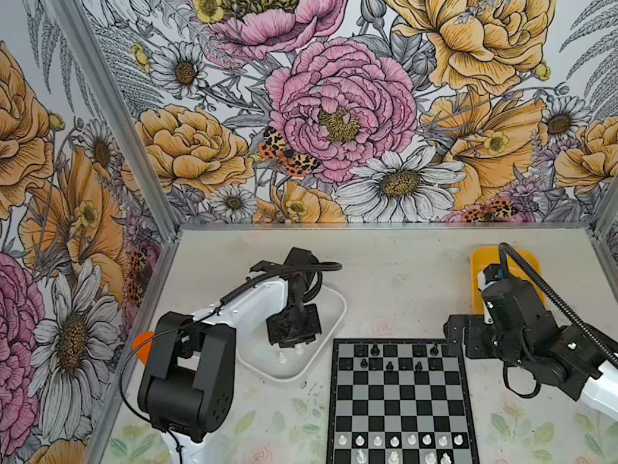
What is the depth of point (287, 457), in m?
0.853
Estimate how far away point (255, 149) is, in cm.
110.6
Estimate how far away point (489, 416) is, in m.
0.898
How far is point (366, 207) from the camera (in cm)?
125.0
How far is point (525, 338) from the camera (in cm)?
57.6
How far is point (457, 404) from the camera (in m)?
0.905
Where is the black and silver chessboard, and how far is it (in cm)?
(410, 413), 89.3 cm
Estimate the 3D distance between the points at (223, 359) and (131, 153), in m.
0.778
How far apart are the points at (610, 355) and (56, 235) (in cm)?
91.5
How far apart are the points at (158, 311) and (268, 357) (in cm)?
31.3
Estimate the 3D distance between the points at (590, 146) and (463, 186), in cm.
31.7
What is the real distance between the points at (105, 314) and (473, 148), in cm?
92.6
